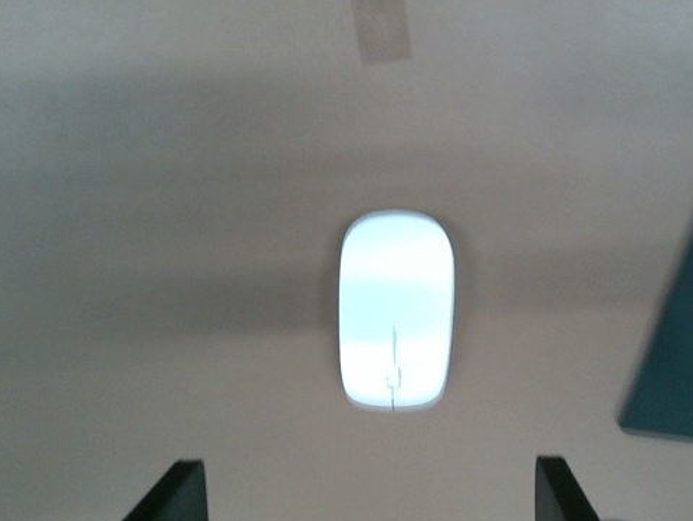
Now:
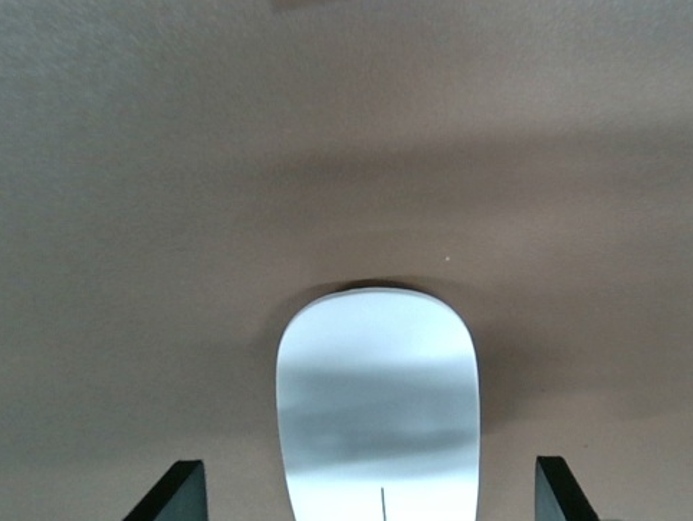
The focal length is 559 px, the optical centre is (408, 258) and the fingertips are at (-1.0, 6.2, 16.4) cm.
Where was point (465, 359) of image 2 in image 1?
[447, 265]
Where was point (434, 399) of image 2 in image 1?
[429, 286]
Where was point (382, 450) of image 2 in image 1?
[396, 316]
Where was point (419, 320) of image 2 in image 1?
[422, 236]
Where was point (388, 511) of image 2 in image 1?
[397, 351]
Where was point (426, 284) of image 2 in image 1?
[427, 216]
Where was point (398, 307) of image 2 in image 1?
[412, 226]
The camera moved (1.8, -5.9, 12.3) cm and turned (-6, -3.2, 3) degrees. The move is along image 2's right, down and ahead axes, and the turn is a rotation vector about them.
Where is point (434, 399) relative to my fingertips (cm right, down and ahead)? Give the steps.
Match in image 1: (429, 286)
Lens distortion: small
Corrected for the turn = (429, 286) rotated by (6, 3.2, -3) degrees = (460, 225)
Shift in y = 225 - 399 = -174 px
Pixels from centre = 225 - 258 = -33 px
Depth = (focal length * move down - pixels from centre * move ahead) / shift = (559 * (-5.9) - (-33) * 12.3) / (-174) = (-3298.1 - (-405.9)) / (-174) = -2892.2 / (-174) = 16.6 cm
Right of the camera = (x - centre x) * depth / focal length = (434 - 408) * 16.6 / 559 = 0.8 cm
Down from the camera = (y - centre y) * depth / focal length = (399 - 258) * 16.6 / 559 = 4.2 cm
Offset = (right, down, depth) - fingertips = (0.8, 4.2, 16.6) - (-1.0, 6.2, 16.4) = (1.8, -2.0, 0.2) cm
Between the fingers? no
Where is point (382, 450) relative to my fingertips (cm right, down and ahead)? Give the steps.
Match in image 1: (396, 316)
Lens distortion: small
Corrected for the turn = (396, 316) rotated by (6, 3.2, -3) degrees = (429, 257)
Shift in y = 257 - 450 = -193 px
Pixels from centre = 257 - 258 = -1 px
Depth = (focal length * move down - pixels from centre * move ahead) / shift = (559 * (-5.9) - (-1) * 12.3) / (-193) = (-3298.1 - (-12.3)) / (-193) = -3285.8 / (-193) = 17.0 cm
Right of the camera = (x - centre x) * depth / focal length = (382 - 408) * 17.0 / 559 = -0.8 cm
Down from the camera = (y - centre y) * depth / focal length = (450 - 258) * 17.0 / 559 = 5.8 cm
Offset = (right, down, depth) - fingertips = (-0.8, 5.8, 17.0) - (-1.0, 6.2, 16.4) = (0.2, -0.4, 0.6) cm
Between the fingers? maybe
